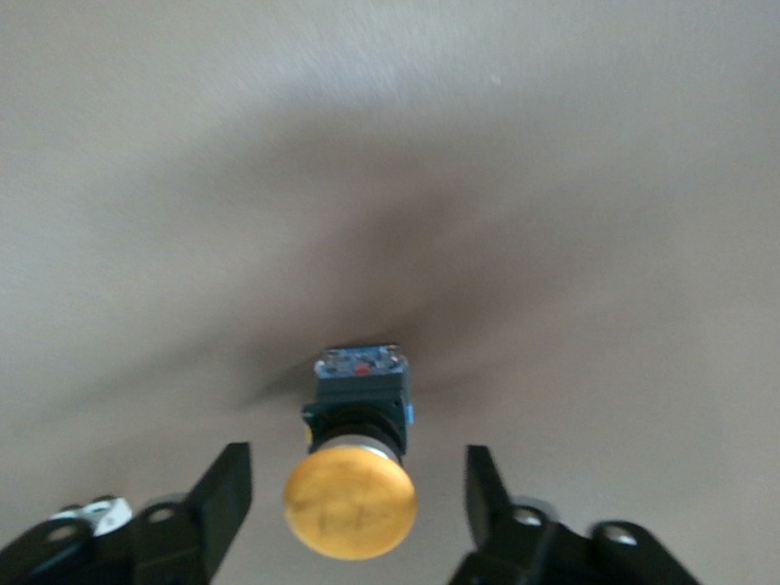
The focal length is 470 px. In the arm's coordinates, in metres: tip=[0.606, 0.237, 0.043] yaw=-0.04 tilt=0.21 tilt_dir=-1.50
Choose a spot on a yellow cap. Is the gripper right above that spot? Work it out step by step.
Yellow cap: at (350, 495)
Going straight down, the gripper lands at: (362, 466)
Offset right in the image ≈ -0.002 m
Offset up in the image ≈ 0.017 m, after correcting for the viewing angle (in raw pixels, the point is below the landing spot)
Image right, in the arm's axes = (cos(yaw), sin(yaw)) = (cos(-0.04), sin(-0.04)) = (0.999, -0.040)
Image up, in the arm's axes = (-sin(yaw), cos(yaw)) = (0.040, 0.999)
Move = offset right · image right + offset up · image up = -0.002 · (0.999, -0.040) + 0.017 · (0.040, 0.999) = (-0.001, 0.017) m
Goal = tip + move = (0.606, 0.237) + (-0.001, 0.017) = (0.605, 0.254) m
Length of the move = √((-0.001)² + 0.017²) = 0.017 m
Lined up (within 0.02 m)? 0.017 < 0.02, so yes
